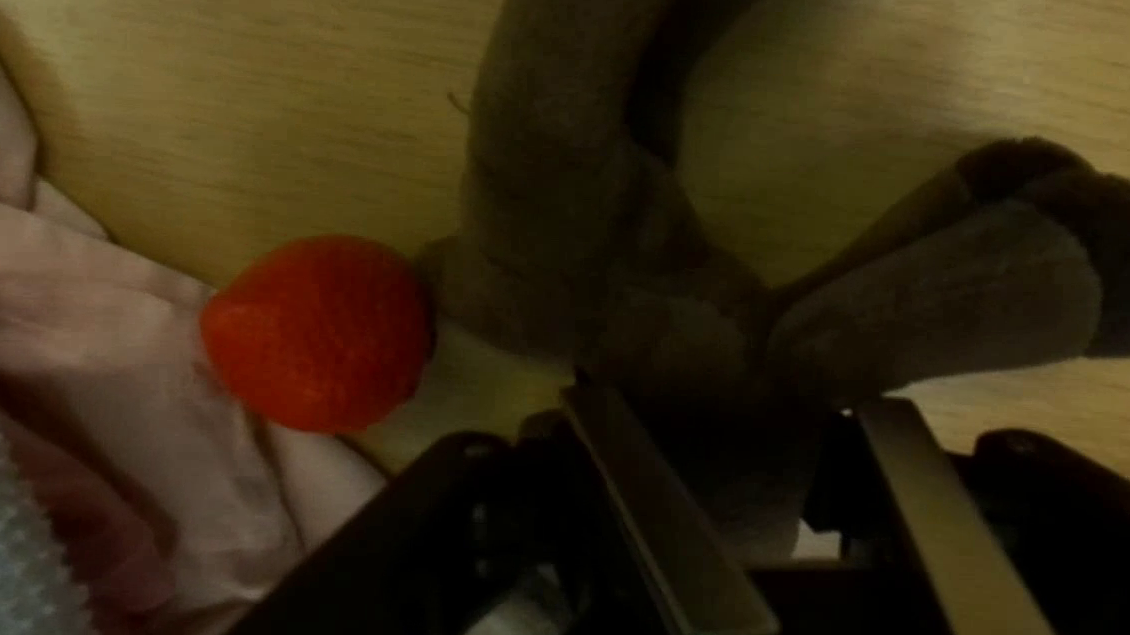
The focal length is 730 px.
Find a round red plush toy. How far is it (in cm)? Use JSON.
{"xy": [318, 323], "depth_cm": 14.1}
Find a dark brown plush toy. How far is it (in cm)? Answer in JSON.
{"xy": [1016, 268], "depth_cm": 11.2}
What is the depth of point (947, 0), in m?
0.154
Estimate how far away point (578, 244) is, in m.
0.139
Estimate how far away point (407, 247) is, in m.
0.184
